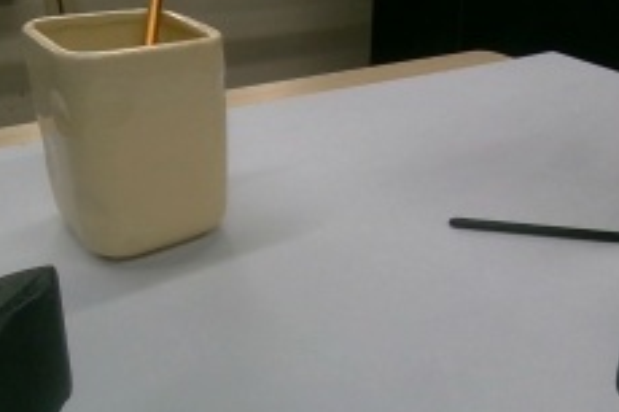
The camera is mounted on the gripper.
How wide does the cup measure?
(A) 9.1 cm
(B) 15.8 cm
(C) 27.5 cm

(A) 9.1 cm

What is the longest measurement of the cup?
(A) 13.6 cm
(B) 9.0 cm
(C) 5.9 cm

(A) 13.6 cm

